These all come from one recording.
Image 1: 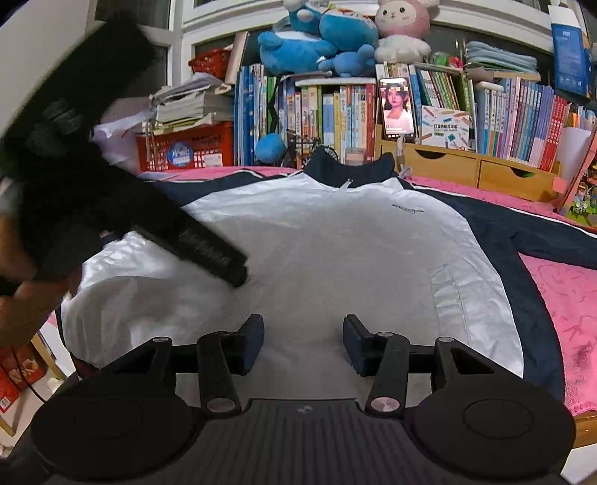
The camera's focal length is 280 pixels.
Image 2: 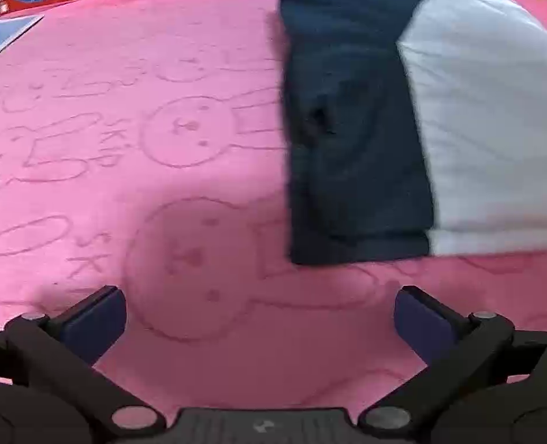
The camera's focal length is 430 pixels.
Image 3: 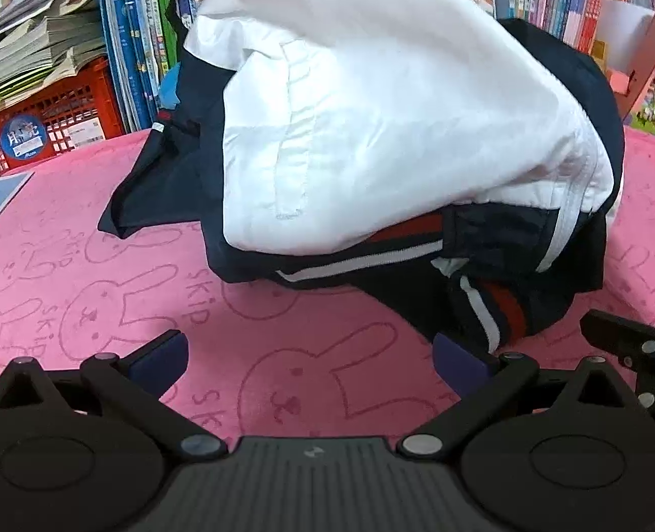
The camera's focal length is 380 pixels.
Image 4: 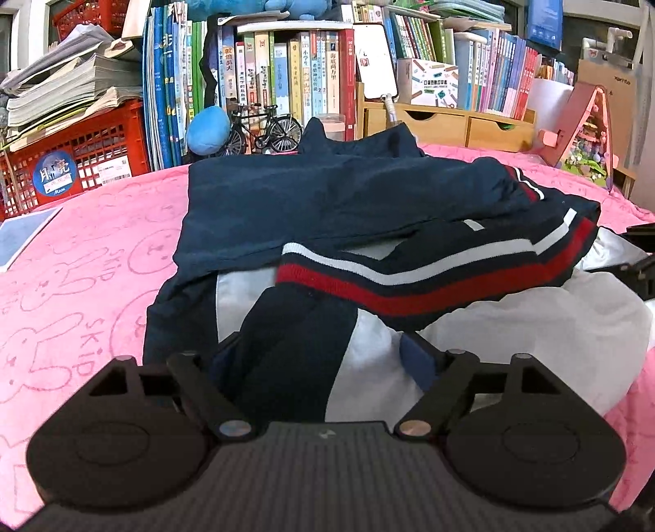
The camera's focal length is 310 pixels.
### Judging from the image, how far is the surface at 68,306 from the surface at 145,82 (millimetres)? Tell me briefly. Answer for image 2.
roughly 195 mm

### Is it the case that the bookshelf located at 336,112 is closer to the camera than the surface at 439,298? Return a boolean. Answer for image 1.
false

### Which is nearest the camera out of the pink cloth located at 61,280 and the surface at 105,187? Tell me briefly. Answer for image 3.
The pink cloth located at 61,280 is closer to the camera.

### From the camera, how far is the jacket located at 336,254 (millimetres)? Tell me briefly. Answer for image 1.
Roughly 243 mm from the viewpoint.

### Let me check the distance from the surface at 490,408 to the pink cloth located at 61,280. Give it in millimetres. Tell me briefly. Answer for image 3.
That's roughly 334 mm.

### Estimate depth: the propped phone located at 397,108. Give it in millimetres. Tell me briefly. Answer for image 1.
Depth: 568 mm.

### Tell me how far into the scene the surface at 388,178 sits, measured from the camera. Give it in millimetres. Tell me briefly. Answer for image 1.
486 mm or so.

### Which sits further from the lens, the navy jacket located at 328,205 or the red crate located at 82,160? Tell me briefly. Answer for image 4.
Probably the red crate.

